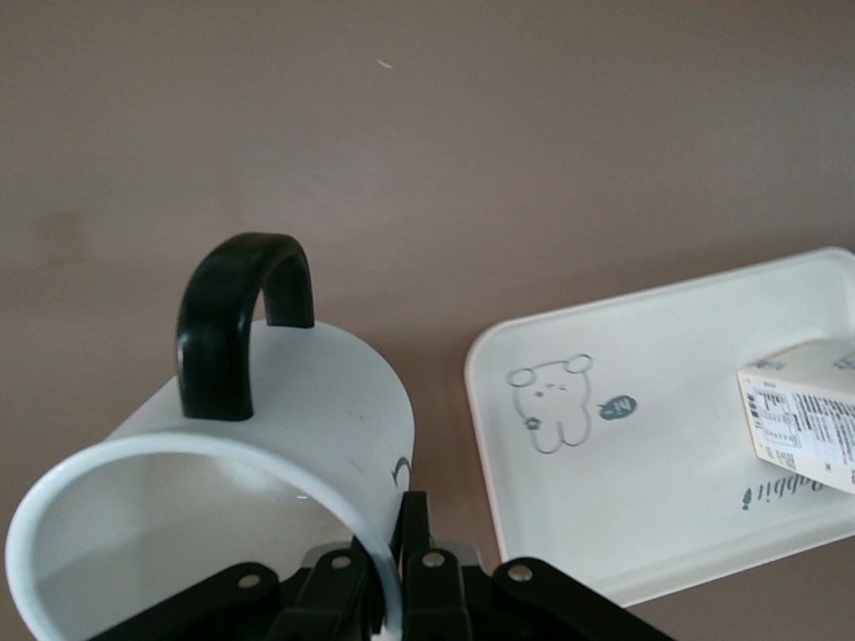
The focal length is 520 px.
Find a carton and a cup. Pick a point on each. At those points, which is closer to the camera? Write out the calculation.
Carton: pixel (796, 390), depth ≈ 33.0 cm
Cup: pixel (274, 460), depth ≈ 10.6 cm
Depths: 10.6 < 33.0
Closer: cup
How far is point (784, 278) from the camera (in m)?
0.37
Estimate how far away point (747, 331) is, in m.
0.37
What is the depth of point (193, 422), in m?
0.11
